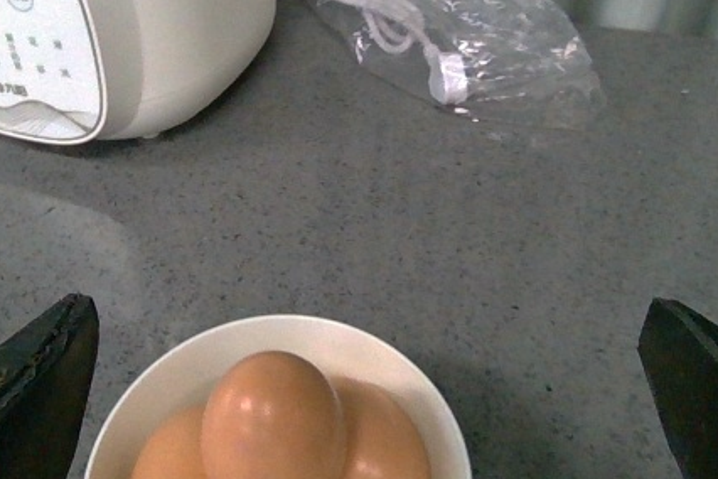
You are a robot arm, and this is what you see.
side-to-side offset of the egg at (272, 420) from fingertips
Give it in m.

Approximately 0.017 m to the left.

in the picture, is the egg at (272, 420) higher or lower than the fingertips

In the picture, the egg at (272, 420) appears lower than the fingertips.

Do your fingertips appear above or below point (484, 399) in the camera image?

The fingertips appear above point (484, 399) in the camera image.

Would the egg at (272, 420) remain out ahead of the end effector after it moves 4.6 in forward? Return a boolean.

False

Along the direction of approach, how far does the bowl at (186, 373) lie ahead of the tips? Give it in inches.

Roughly 3.7 in ahead of the tips.

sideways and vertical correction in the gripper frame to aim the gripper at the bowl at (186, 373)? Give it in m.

Move 0.051 m to the left and 0.115 m down.

